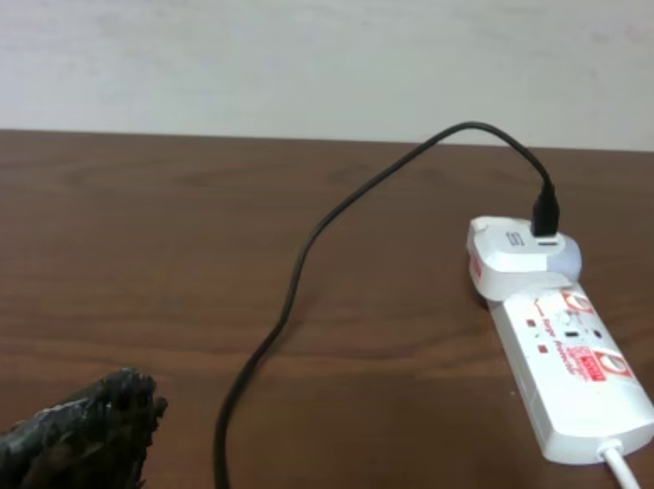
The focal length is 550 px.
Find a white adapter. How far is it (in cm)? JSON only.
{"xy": [592, 414], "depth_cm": 27.6}
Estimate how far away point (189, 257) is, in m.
0.41
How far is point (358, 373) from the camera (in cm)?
32.3
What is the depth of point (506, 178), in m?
0.57
